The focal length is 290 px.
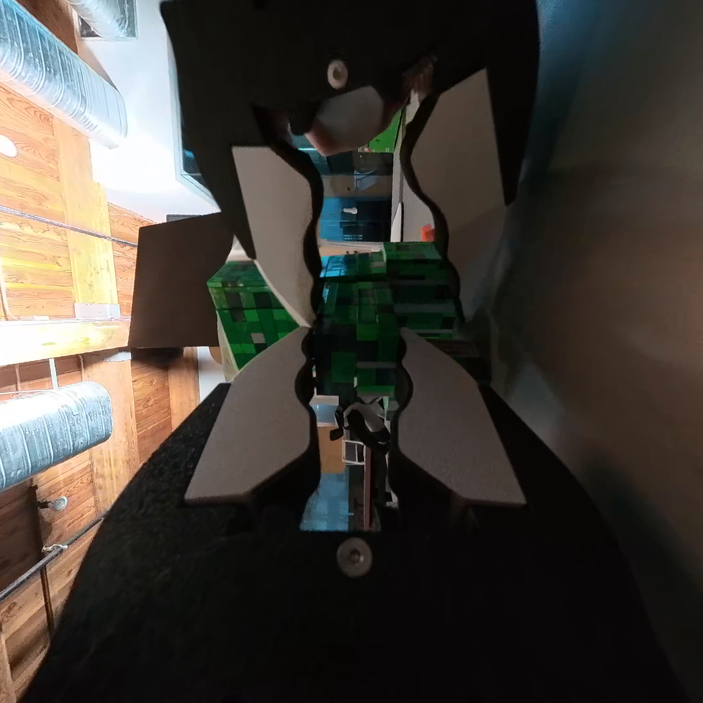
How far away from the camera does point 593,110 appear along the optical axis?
0.267 ft

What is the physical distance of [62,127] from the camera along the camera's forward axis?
8.267ft

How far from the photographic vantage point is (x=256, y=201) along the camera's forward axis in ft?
0.354

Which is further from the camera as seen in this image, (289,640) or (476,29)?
(476,29)

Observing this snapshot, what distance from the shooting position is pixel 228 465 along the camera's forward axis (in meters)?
0.068

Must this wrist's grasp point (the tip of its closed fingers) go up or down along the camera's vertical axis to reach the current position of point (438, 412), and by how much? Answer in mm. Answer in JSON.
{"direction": "down", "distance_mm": 26}

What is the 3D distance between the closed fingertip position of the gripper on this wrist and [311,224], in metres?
0.052

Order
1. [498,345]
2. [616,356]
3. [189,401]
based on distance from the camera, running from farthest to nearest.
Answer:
[189,401] → [498,345] → [616,356]

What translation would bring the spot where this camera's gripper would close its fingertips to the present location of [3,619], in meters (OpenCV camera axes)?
(-2.646, 2.050, 2.101)

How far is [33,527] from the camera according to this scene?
242.9cm

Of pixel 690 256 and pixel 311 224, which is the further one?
pixel 311 224

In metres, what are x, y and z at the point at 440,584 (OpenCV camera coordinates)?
(0.014, 0.037, 0.046)

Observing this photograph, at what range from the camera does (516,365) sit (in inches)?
4.66

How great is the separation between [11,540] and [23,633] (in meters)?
0.824

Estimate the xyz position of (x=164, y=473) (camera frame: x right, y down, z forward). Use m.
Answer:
(-0.042, 0.028, 0.066)

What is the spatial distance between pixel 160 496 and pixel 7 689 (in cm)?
365.1

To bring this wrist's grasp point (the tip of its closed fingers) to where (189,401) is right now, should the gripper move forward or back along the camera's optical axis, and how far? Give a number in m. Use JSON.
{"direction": "forward", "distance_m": 3.987}

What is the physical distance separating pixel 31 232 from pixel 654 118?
3602 mm

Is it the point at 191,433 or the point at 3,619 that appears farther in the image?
the point at 3,619

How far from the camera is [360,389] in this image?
0.125 meters

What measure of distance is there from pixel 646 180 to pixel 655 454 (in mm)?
60

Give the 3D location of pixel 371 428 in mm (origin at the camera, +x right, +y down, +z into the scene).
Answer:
(40, 149, 574)

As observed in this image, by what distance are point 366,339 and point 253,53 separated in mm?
89

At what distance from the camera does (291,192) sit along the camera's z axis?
0.105 m

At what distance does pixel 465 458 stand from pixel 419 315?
0.137 metres

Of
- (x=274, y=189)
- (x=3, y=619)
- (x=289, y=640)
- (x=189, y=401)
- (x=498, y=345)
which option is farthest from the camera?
(x=189, y=401)

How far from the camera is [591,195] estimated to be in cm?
8.1
